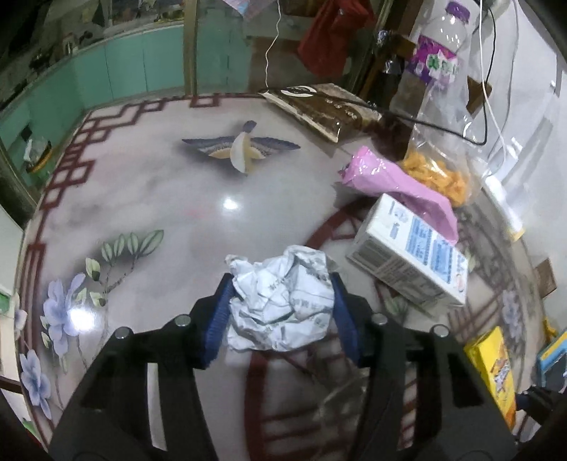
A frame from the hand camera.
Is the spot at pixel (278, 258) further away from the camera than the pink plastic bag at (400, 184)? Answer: no
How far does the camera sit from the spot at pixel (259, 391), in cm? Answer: Maybe 10.6 cm.
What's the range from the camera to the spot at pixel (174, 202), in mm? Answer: 170 mm from the camera.
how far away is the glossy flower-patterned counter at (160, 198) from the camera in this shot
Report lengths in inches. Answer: Roughly 6.6 in.
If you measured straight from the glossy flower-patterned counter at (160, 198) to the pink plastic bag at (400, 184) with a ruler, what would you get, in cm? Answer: That's roughly 20.8 cm.
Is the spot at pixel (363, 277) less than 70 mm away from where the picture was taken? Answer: no
